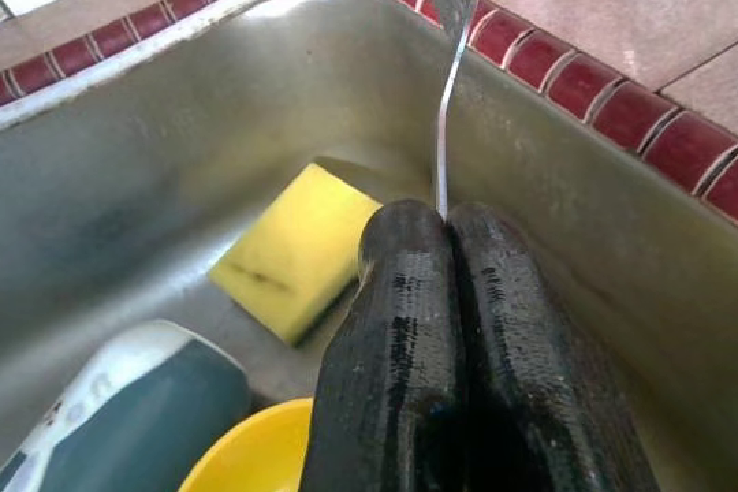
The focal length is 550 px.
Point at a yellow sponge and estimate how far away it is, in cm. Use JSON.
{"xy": [291, 264], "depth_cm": 30.8}
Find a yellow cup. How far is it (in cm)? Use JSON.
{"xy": [252, 469], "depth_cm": 21.6}
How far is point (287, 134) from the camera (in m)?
0.318
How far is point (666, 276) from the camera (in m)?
0.163
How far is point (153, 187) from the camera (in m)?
0.297
